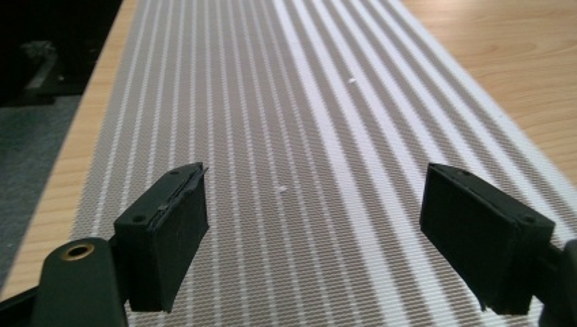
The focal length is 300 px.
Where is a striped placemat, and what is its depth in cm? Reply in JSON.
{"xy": [286, 111], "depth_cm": 22.2}
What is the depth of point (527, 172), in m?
0.192
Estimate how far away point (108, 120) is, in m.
0.211
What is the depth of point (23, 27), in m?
1.271
